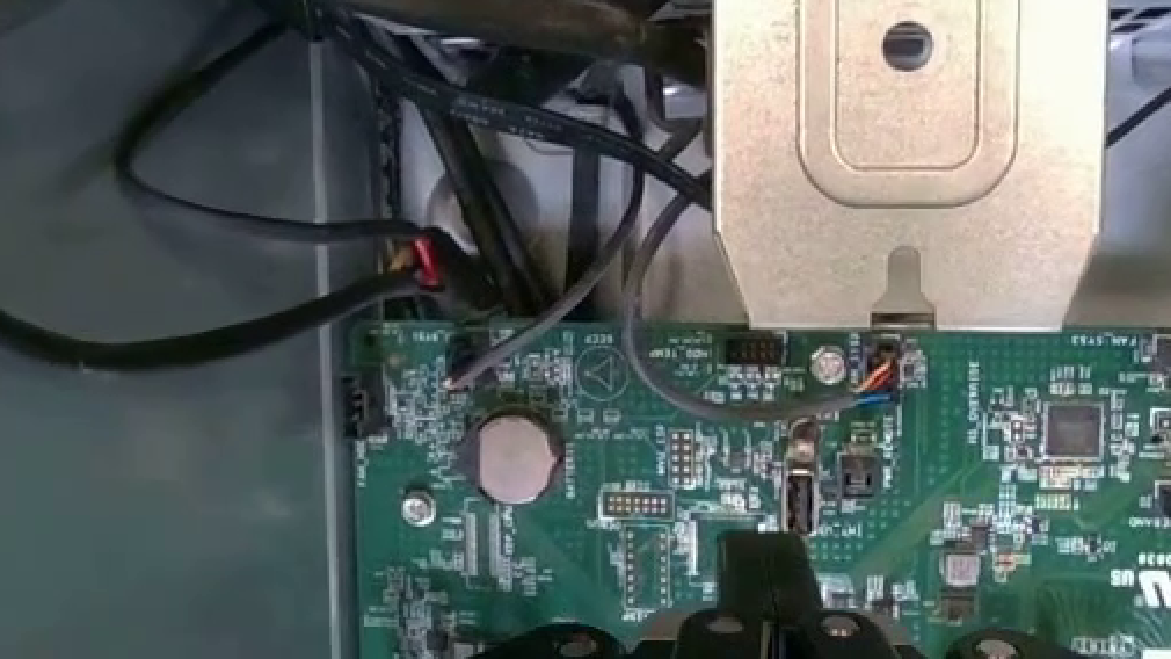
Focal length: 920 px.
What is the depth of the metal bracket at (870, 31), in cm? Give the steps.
Real size ≈ 4.7 cm
Edges: (715, 31), (1104, 31)
Size in pixels = 1104 - 715 = 389 px
Distance = focal length · real size / size in pixels = 920 · 4.7 / 389 = 11.1 cm
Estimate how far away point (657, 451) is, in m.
0.205
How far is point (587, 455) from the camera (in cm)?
20.7
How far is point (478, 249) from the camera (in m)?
0.213
